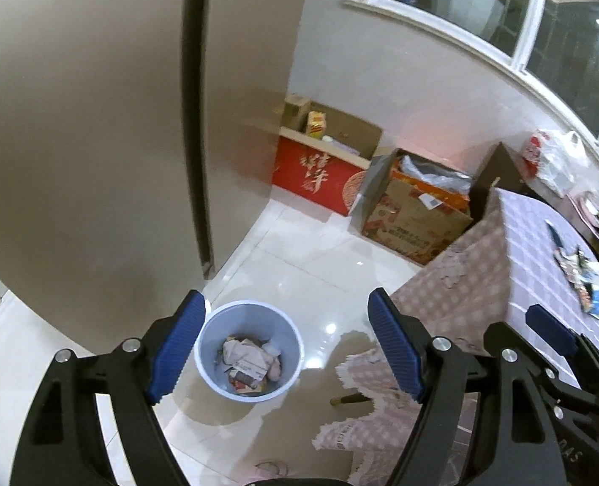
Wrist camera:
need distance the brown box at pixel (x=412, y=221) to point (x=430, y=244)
0.151 m.
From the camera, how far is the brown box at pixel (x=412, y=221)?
1.021 m.
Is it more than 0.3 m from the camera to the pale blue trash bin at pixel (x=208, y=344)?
Yes.
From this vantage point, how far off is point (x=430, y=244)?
1.059 m.
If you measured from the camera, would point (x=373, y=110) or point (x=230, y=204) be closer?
Point (x=230, y=204).
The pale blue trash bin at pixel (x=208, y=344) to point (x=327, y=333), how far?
0.424 m.
